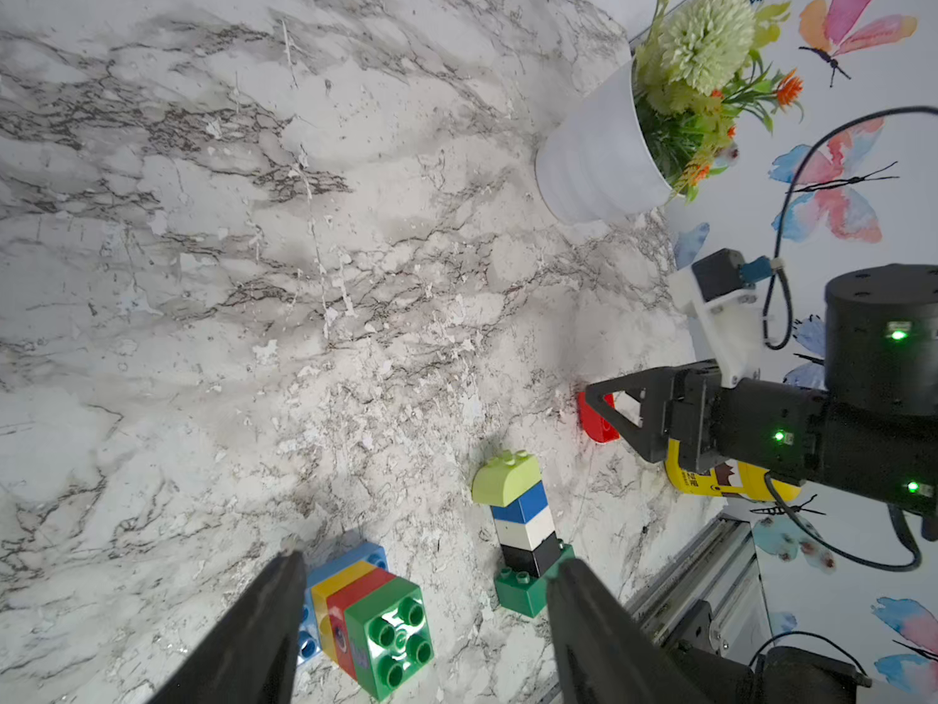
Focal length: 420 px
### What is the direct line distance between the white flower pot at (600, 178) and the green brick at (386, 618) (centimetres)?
37.2 cm

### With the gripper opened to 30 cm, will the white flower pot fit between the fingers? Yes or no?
yes

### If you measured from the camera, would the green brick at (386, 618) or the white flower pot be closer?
the green brick

